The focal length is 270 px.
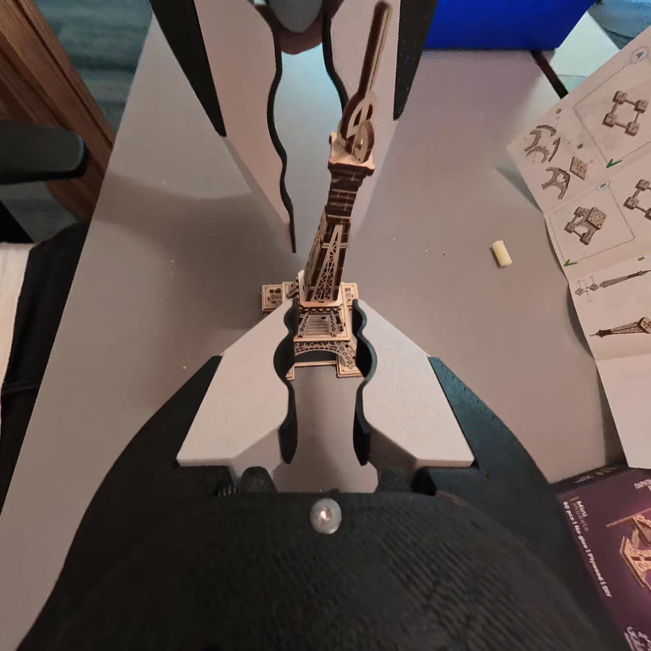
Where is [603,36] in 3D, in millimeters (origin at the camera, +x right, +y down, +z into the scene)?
(493, -514, 486)

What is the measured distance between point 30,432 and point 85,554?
21.0 centimetres

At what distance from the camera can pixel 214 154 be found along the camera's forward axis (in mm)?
298

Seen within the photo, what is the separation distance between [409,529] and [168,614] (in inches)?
1.52

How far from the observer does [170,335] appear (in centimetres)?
21.8

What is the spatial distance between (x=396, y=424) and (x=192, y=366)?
0.185 meters

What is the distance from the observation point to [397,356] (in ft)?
0.306

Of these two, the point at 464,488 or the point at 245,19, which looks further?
the point at 245,19

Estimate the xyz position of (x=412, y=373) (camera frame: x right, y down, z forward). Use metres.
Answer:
(0.027, 0.015, 0.086)

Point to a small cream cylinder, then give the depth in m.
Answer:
[501,253], 0.269 m

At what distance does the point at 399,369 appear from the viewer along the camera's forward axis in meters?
0.087

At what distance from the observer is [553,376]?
232 mm

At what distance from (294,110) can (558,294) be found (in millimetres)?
363

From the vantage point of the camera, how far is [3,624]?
149 millimetres

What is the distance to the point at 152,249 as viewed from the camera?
24.6cm

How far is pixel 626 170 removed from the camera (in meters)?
0.247

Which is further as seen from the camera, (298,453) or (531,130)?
(531,130)

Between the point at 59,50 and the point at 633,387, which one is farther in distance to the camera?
the point at 59,50
